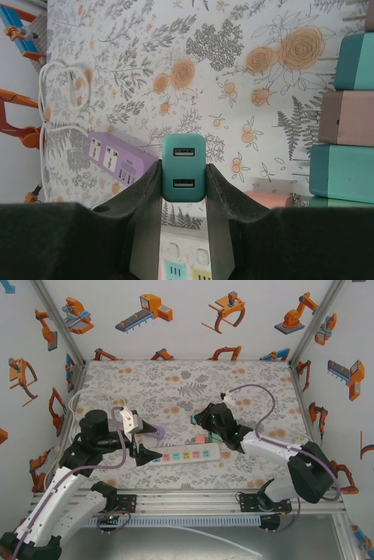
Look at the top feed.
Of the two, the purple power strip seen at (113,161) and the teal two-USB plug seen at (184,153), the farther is the purple power strip.
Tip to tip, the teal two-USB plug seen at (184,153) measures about 3.9 cm.
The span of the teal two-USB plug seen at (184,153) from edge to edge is 2.5 cm.
